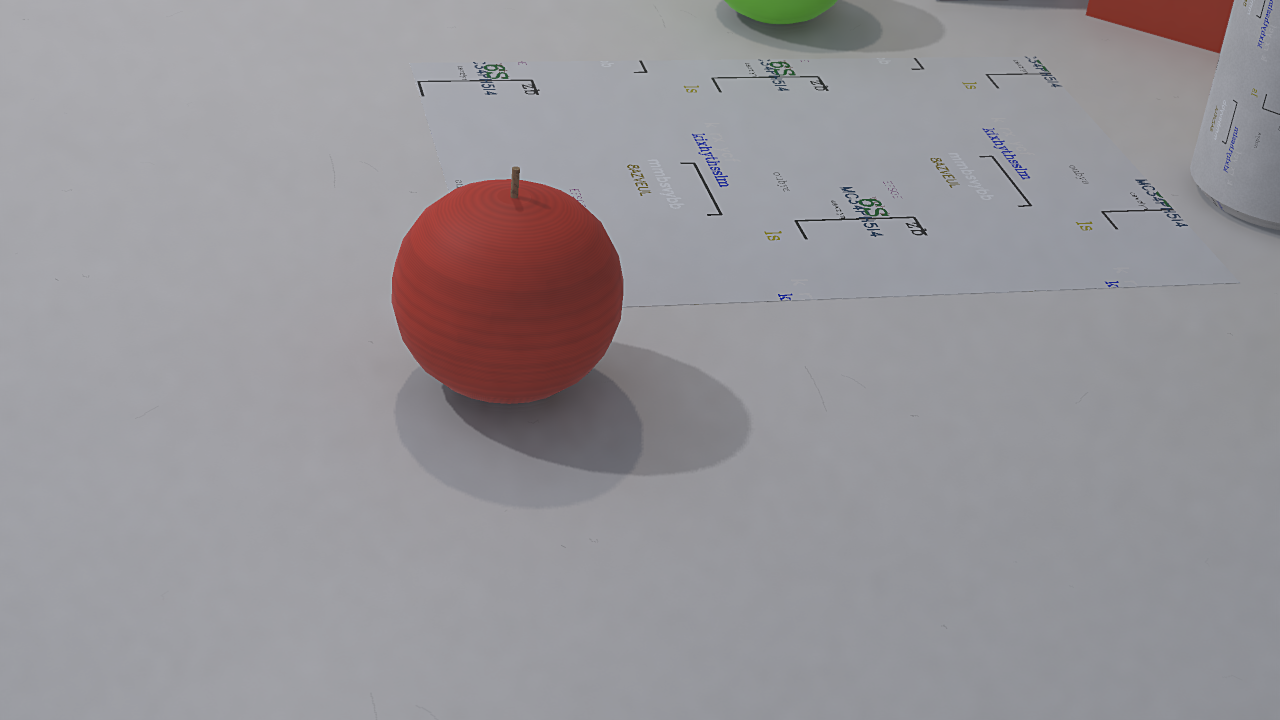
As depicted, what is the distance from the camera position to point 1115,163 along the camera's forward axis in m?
0.871

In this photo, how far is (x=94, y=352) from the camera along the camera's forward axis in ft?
2.223

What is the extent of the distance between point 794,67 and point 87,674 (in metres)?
0.489

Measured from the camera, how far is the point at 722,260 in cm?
76.8

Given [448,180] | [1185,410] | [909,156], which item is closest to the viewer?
[1185,410]

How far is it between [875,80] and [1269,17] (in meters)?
0.189

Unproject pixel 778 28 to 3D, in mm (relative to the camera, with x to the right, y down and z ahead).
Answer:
(66, -157, 962)

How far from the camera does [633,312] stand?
0.731 metres

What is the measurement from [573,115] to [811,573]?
31.2 centimetres

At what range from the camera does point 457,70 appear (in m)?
0.890

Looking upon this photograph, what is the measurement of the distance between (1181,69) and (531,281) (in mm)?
457

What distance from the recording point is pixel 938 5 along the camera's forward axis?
100.5 centimetres

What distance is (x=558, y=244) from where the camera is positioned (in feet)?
2.092

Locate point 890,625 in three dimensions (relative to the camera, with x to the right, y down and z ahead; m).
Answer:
(0.073, 0.078, 0.595)

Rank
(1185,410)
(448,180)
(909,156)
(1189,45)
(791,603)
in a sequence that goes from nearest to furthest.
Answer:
1. (791,603)
2. (1185,410)
3. (448,180)
4. (909,156)
5. (1189,45)

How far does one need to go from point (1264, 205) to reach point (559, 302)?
339 millimetres

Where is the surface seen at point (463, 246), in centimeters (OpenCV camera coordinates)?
(-5.5, -3.5, 63.4)

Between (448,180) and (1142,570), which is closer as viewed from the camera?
(1142,570)

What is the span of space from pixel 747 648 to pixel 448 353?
13.8 centimetres

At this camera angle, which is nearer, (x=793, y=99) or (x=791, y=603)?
(x=791, y=603)

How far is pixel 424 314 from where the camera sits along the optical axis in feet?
2.099

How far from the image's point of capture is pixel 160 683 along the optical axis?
0.546m

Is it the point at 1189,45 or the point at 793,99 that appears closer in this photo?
the point at 793,99
